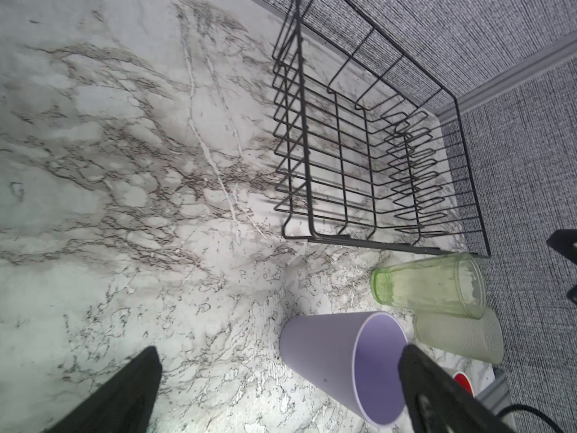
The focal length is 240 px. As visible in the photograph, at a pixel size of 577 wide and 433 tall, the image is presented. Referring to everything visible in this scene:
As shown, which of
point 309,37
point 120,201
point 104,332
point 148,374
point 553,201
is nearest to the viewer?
point 148,374

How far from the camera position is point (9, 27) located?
0.213 metres

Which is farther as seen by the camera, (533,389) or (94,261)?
(533,389)

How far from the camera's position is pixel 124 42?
27.0cm

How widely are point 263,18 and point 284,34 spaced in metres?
0.044

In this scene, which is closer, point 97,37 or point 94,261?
point 94,261

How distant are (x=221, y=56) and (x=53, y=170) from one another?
0.819ft

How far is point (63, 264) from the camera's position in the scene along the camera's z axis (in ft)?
0.651

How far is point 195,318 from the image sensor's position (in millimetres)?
250

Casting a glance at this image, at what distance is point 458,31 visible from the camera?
57.7 cm

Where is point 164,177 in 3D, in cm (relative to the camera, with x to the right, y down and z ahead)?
(-13.8, -4.0, 26.3)

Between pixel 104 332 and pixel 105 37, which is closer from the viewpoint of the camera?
pixel 104 332

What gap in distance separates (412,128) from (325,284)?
507mm

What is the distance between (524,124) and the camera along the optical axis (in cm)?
68.5

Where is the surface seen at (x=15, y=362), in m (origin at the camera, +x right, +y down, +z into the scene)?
(-0.206, 0.102, 0.170)

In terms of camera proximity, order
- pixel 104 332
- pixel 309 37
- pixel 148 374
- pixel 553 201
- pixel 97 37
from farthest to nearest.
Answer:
1. pixel 553 201
2. pixel 309 37
3. pixel 97 37
4. pixel 104 332
5. pixel 148 374

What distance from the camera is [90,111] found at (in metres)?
0.235

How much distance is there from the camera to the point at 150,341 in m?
0.223

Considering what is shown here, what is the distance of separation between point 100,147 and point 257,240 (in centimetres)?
19.2

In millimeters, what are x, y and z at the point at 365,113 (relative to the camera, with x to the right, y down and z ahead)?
(169, -210, 544)

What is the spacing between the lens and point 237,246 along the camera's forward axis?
0.972ft

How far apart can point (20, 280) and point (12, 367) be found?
0.060m

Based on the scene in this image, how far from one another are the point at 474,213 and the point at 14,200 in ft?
3.179
